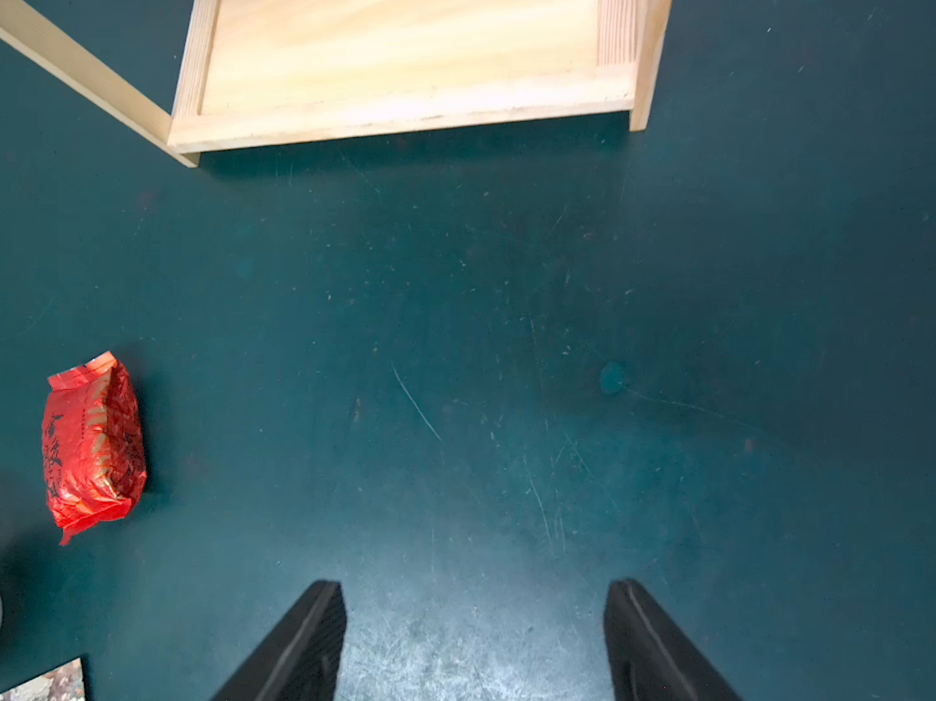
Input: Work out how long the red sachet @ [91, 425] is. (in inches) Reply in plain English.
Output: 3.6 inches or so.
Input: I want to know how far the red sachet @ [91, 425] is from the camera. (in inches) Reply in plain English.
Output: 10.1 inches.
